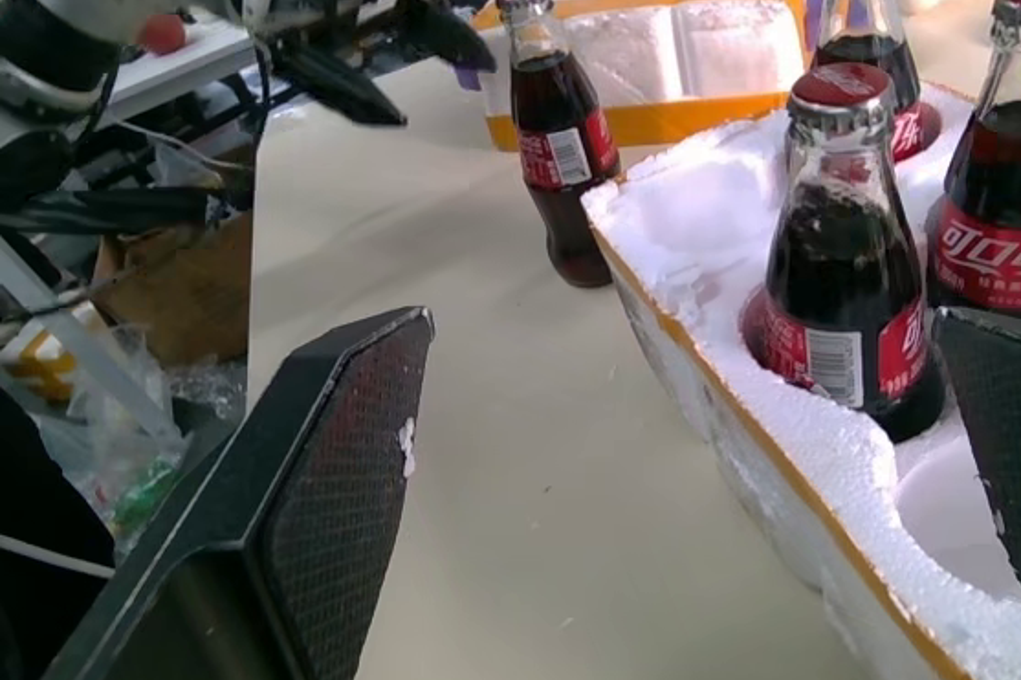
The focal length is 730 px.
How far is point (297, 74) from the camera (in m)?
0.380
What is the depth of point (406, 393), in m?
0.088
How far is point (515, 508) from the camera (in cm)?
32.8
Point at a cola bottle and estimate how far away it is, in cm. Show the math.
Pixel: (569, 149)
Opposite edges: (518, 140), (605, 125)
Span in pixels = √((605 - 518)² + (140 - 125)²) = 88 px
Real span ≈ 4.7 cm
Distance = focal length × real span / span in pixels = 730 × 4.7 / 88 = 39.0 cm
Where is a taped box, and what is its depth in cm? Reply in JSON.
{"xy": [882, 525], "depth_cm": 18.4}
